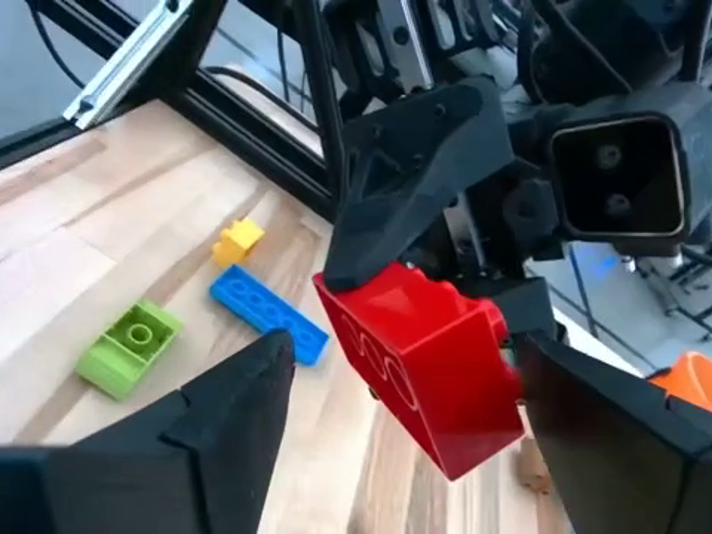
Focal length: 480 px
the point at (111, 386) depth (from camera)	26.8 centimeters
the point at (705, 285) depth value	451.6 centimeters
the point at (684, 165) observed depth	15.7 centimeters
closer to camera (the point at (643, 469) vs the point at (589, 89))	the point at (643, 469)
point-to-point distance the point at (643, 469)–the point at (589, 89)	18.9 centimeters
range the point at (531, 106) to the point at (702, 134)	6.4 centimeters
